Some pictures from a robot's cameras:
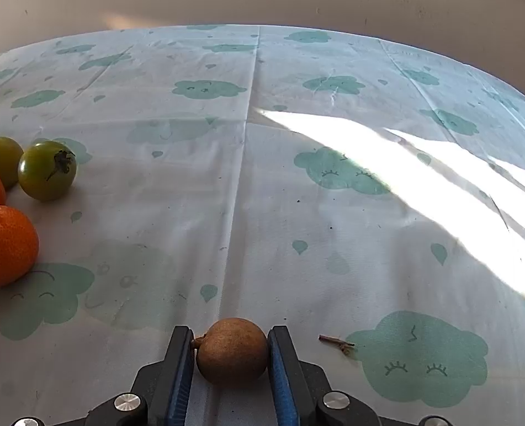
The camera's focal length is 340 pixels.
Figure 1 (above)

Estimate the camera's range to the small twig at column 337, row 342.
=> 0.126 m
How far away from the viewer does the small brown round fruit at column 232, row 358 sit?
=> 0.098 m
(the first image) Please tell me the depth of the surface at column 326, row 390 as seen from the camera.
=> 0.080 m
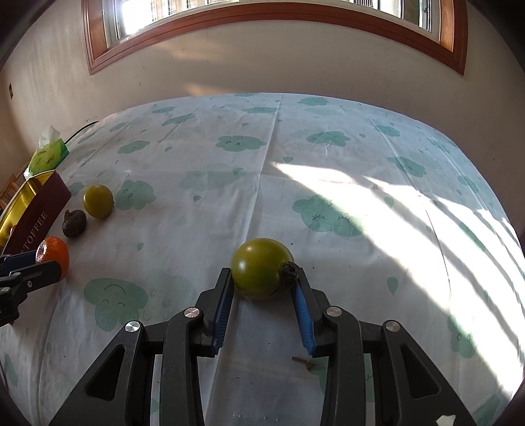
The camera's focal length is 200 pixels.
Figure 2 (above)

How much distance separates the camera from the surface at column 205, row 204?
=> 0.174 m
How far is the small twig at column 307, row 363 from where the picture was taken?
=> 0.092 m
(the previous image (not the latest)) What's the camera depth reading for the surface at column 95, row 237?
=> 0.158 m
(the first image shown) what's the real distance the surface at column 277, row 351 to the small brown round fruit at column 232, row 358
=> 0.014 m
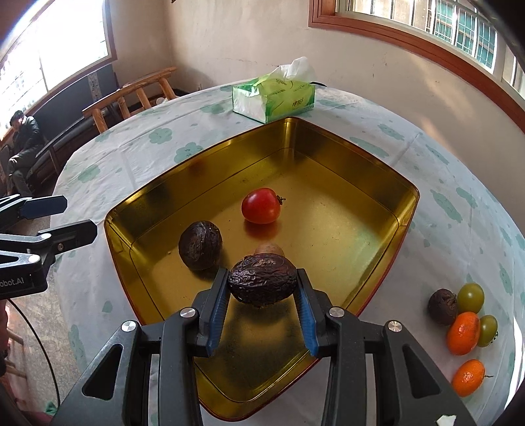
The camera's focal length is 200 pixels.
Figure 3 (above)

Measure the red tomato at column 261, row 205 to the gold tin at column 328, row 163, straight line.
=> 0.114 m
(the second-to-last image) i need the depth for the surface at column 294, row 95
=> 0.396 m
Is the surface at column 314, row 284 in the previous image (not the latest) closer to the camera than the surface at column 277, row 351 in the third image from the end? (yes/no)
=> no
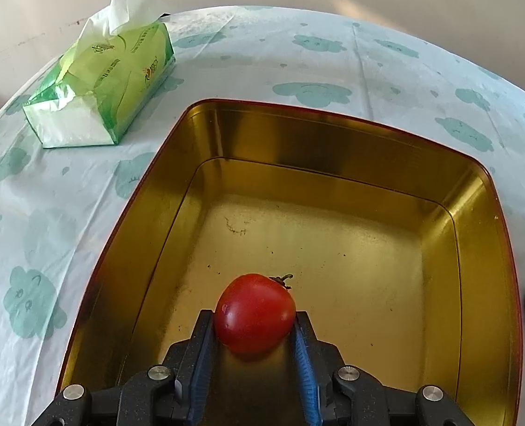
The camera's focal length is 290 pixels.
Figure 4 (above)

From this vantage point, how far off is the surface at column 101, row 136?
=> 0.193 m
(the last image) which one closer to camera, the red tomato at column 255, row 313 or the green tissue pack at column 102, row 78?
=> the red tomato
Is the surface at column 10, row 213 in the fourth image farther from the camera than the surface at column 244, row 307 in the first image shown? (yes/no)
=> yes
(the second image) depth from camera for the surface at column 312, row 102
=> 0.359 m
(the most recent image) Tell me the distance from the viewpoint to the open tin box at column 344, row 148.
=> 0.154 m
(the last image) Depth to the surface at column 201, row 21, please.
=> 0.359 m
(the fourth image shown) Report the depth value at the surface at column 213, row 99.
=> 0.147 m
